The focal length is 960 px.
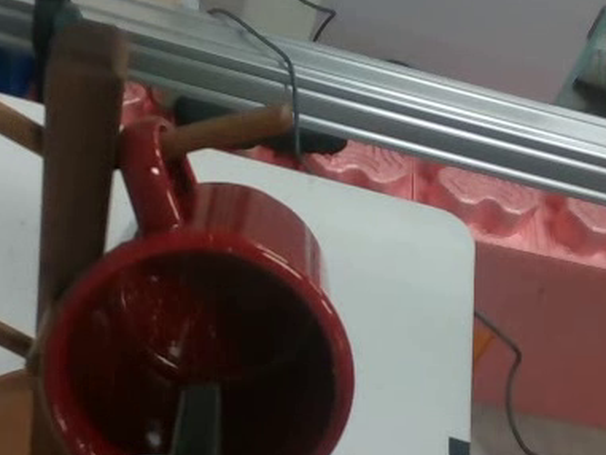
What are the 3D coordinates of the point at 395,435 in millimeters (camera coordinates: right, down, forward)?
(56, 127, 588)

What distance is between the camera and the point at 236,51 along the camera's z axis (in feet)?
2.805

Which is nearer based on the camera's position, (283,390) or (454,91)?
(283,390)

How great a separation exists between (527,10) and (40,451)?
76.1 cm

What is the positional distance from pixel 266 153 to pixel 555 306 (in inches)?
15.28

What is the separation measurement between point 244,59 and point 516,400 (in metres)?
0.669

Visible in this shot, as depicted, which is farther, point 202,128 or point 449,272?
point 449,272

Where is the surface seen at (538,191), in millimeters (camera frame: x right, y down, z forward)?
(265, -40, 1098)

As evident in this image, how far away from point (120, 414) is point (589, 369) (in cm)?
97.9

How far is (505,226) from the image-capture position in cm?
108.1

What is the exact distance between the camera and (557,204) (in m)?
1.106

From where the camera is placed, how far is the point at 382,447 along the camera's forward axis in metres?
0.579

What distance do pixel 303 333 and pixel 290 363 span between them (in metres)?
0.014

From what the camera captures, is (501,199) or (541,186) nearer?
(541,186)

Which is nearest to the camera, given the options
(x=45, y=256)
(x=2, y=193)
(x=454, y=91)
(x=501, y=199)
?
(x=45, y=256)

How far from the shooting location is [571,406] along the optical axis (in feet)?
4.222

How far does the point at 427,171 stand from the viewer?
3.607 ft

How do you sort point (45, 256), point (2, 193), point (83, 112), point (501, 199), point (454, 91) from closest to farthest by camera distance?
point (83, 112), point (45, 256), point (2, 193), point (454, 91), point (501, 199)

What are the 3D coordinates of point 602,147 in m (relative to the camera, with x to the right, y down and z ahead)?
(0.278, -0.075, 0.912)

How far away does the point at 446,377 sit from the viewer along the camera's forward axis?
62.7cm

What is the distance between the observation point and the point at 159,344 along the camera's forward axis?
380 mm

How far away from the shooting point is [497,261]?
1.098 m

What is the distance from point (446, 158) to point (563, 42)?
24.7 cm
